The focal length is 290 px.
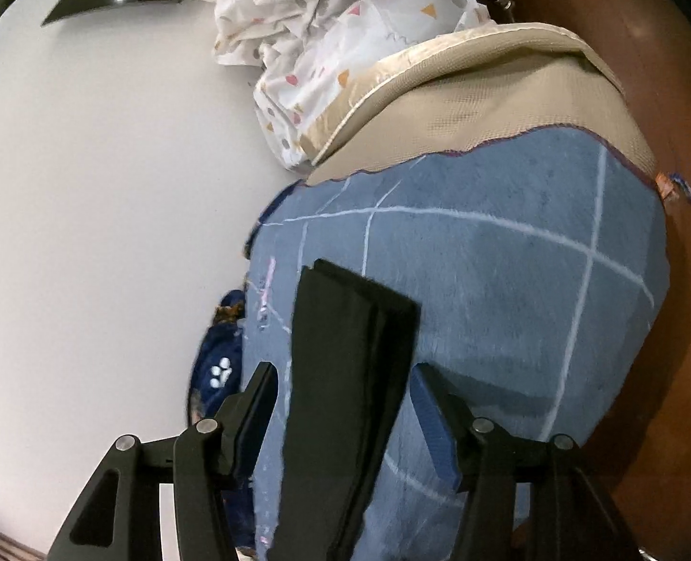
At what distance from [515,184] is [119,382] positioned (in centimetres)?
91.4

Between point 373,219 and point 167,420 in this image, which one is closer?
point 373,219

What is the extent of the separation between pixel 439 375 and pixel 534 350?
0.04m

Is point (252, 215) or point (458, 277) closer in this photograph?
point (458, 277)

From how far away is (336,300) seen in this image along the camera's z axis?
17.4 cm

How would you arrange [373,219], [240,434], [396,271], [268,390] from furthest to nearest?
[373,219]
[396,271]
[268,390]
[240,434]

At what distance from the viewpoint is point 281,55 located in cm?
48.0

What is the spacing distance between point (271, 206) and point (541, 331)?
569 millimetres

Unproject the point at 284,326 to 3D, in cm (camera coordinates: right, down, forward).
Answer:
(-7.0, 5.2, 32.6)

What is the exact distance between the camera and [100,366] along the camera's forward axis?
572mm

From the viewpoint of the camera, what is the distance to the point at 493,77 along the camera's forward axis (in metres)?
0.19

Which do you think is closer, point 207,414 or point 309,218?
point 309,218

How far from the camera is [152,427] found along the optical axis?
640 millimetres

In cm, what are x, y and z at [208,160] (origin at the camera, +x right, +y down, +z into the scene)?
(-35.1, -31.2, 65.0)

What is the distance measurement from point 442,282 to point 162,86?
2.904ft

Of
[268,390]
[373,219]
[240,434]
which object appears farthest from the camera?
[373,219]

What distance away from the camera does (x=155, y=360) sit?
0.64m

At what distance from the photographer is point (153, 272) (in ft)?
2.05

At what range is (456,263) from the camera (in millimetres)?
114

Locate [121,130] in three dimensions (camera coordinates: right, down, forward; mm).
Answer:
(-594, -410, 536)

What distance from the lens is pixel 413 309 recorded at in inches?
5.03

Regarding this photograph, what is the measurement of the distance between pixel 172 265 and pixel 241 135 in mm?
381

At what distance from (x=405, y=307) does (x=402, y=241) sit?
0.04m
